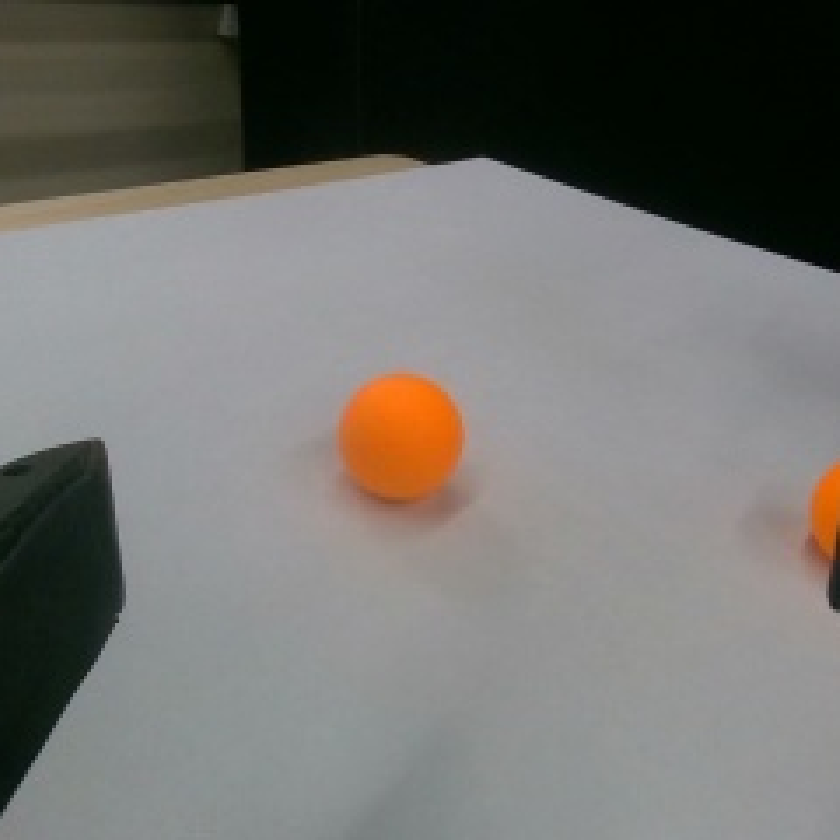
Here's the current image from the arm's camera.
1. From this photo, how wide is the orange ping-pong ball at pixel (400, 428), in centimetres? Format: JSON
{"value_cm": 3.8}
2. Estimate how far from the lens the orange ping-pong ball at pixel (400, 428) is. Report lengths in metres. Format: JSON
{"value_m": 0.228}
